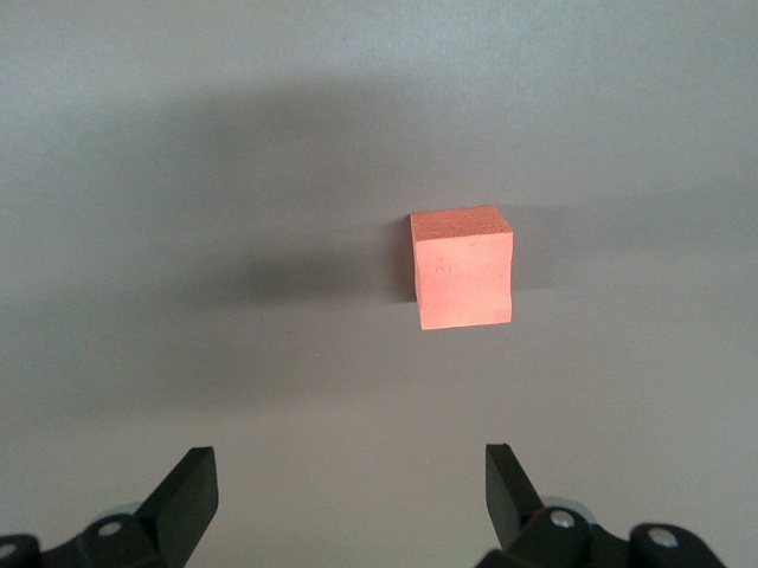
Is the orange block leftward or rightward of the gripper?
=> right
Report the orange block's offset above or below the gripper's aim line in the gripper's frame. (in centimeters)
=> up: 7.0
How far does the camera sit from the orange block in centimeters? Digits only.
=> 28.5
